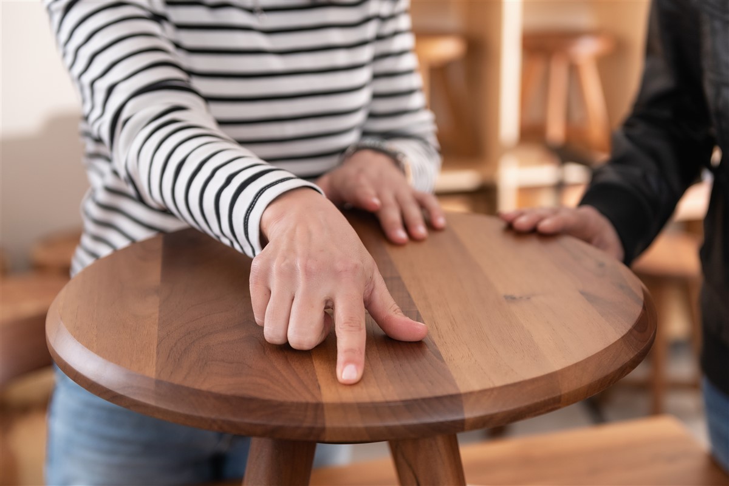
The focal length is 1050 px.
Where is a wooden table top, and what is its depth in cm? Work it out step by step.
Location: (405, 388)
Opposite edges: (51, 344), (655, 327)
Apparent size = √((655 - 51)² + (344 - 327)²) = 604 px
Physical size ≈ 50.0 cm
Depth = focal length · physical size / apparent size = 1050 · 50.0 / 604 = 86.9 cm
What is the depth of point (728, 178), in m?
1.141
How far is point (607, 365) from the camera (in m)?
0.842
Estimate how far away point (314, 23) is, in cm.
118.0
